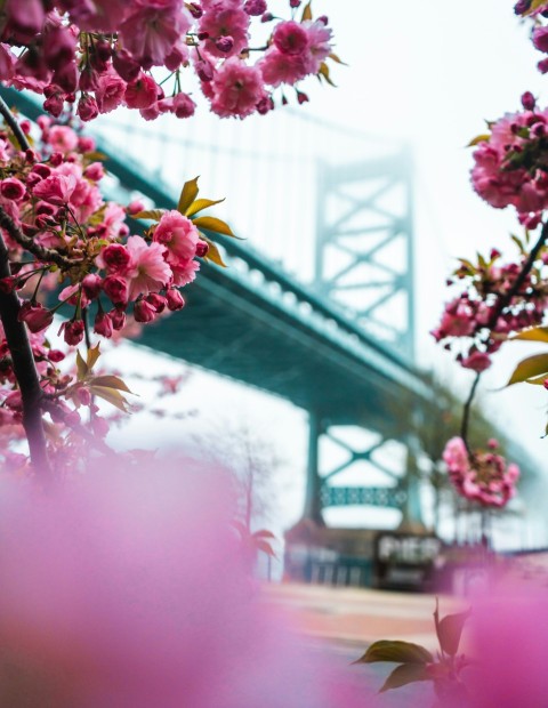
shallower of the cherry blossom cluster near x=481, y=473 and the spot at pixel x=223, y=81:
spot at pixel x=223, y=81
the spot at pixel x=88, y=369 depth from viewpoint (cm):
112.0
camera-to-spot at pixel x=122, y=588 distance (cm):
106.4
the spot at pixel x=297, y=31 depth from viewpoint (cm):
112.2
